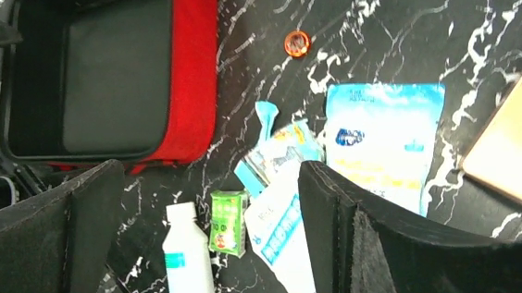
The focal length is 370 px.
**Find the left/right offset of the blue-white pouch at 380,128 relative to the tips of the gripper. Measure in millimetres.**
Just about 135mm right.

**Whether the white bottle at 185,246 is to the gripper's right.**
No

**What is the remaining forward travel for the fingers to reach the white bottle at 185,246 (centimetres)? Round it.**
The white bottle at 185,246: 5cm.

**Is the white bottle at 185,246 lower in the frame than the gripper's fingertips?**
Yes.

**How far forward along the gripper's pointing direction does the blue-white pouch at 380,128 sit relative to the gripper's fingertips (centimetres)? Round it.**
Looks like 11cm.

